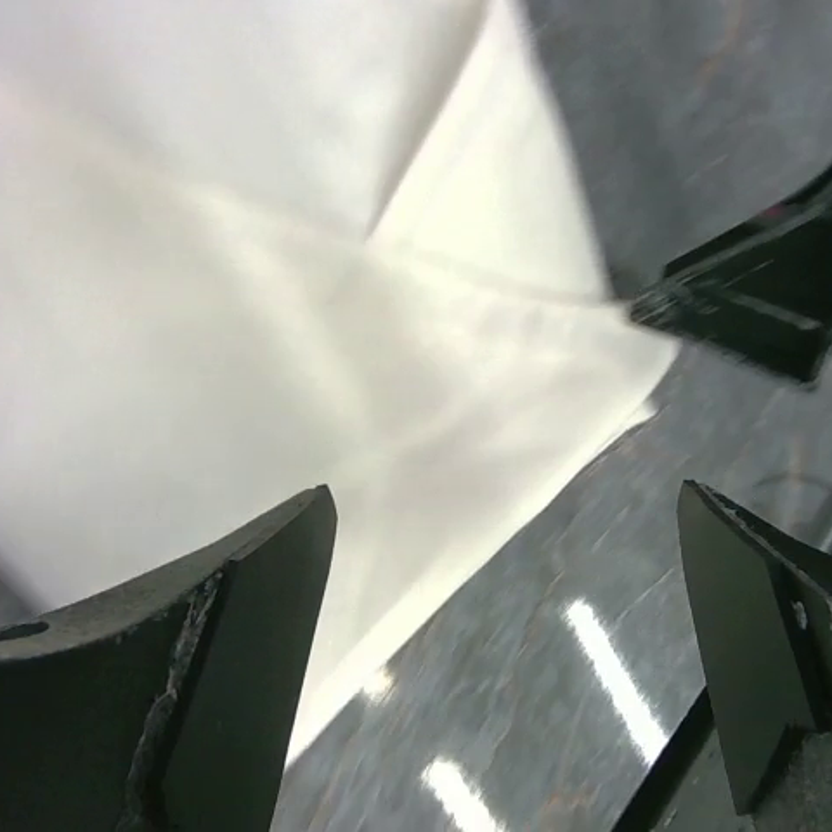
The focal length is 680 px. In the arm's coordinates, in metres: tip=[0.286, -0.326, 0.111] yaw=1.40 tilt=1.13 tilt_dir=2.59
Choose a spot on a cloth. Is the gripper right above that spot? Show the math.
Cloth: at (273, 252)
Going straight down, the gripper lands at: (324, 503)
Error right in the picture ≈ -0.022 m
Error up in the picture ≈ 0.080 m
Picture right, in the arm's axes = (cos(yaw), sin(yaw)) = (cos(1.40), sin(1.40)) = (0.170, 0.985)
Picture up, in the arm's axes = (-sin(yaw), cos(yaw)) = (-0.985, 0.170)
Move = error right * picture right + error up * picture up = -0.022 * (0.170, 0.985) + 0.080 * (-0.985, 0.170) = (-0.083, -0.008) m
Target = tip + move = (0.286, -0.326) + (-0.083, -0.008) = (0.203, -0.334) m
Length of the move = sqrt((-0.083)^2 + (-0.008)^2) = 0.083 m
Lined up (within 0.02 m)? 0.083 >= 0.02, so no
